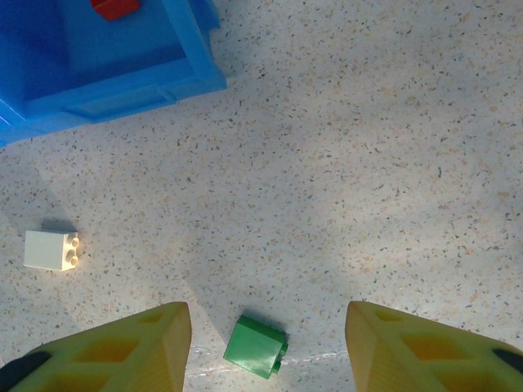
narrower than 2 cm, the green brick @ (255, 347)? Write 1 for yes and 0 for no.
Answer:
0
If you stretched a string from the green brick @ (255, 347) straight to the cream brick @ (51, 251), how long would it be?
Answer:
distance from the green brick @ (255, 347) to the cream brick @ (51, 251) is roughly 18.7 cm
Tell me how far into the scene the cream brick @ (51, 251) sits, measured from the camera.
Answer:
The cream brick @ (51, 251) appears at a camera distance of 26.7 cm.
